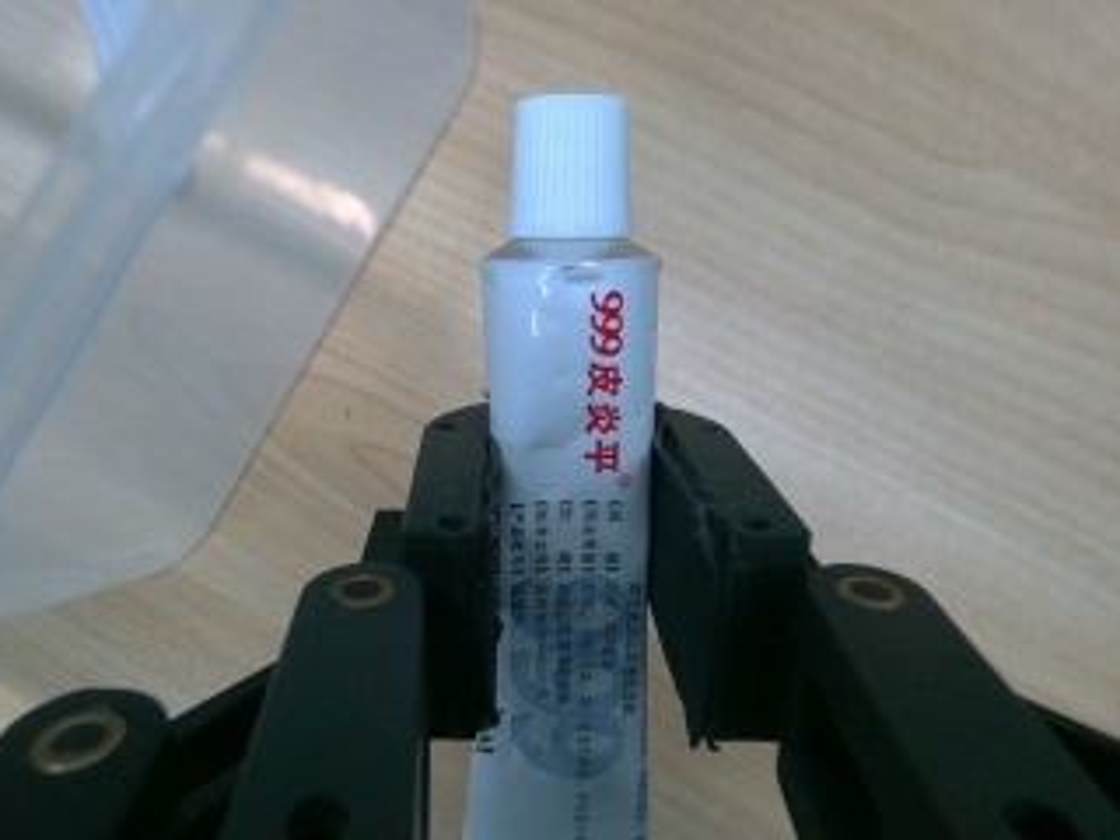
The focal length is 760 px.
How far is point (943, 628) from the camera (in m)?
0.066
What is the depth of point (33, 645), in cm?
18.4
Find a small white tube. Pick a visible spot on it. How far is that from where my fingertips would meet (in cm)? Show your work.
Where the fingertips would meet: at (562, 463), depth ~ 11.2 cm
Small white tube: at (568, 278), depth ~ 8.7 cm
Ahead = object depth - fingertip depth = 8.7 - 11.2 = -2.5 cm
Right of the fingertips ~ -0.1 cm
Down from the fingertips ~ -2.3 cm
Total distance = sqrt(ahead**2 + right**2 + down**2) = sqrt((-2.5)**2 + (-0.1)**2 + (-2.3)**2) = 3.4 cm
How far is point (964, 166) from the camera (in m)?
0.180
